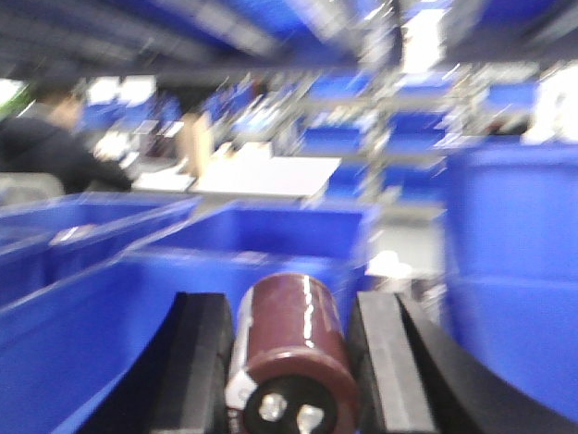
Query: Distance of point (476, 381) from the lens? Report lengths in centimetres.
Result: 8 centimetres.
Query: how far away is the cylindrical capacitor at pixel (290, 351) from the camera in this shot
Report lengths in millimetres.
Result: 102 millimetres.
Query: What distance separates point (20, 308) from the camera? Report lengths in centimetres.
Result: 46 centimetres.
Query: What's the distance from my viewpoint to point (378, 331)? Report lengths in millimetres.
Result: 103 millimetres.
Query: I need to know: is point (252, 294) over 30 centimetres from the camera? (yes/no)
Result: No.
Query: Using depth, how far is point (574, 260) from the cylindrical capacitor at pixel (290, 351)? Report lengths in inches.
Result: 20 inches.
